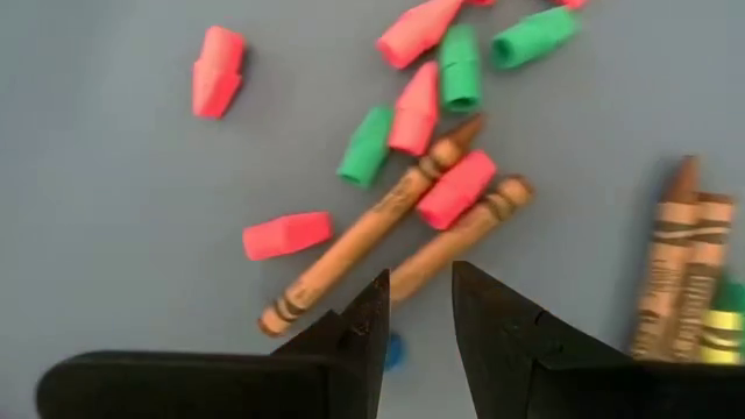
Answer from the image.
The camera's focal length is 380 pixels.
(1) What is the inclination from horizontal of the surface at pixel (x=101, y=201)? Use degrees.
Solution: approx. 0°
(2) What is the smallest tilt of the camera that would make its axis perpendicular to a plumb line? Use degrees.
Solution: approx. 81°
